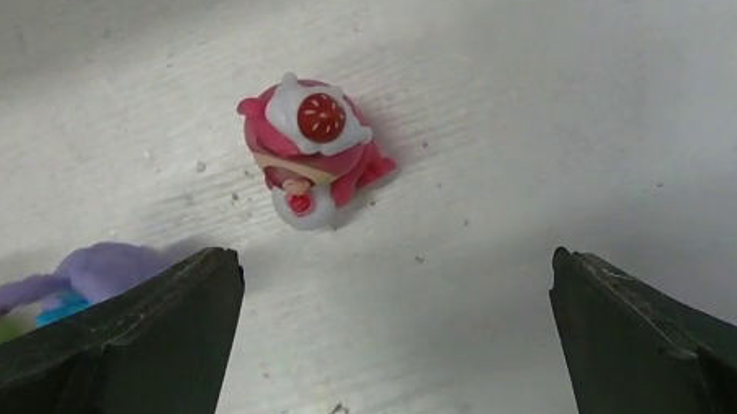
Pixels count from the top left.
If you sort the bunny and the red-pink round toy by negative x ascending, which is at index 0, the red-pink round toy or the bunny?
=> The red-pink round toy.
If a detector's box for the bunny landed squarely on the red-pink round toy, is the box displaced to the left or right of where it belongs?
=> Right.
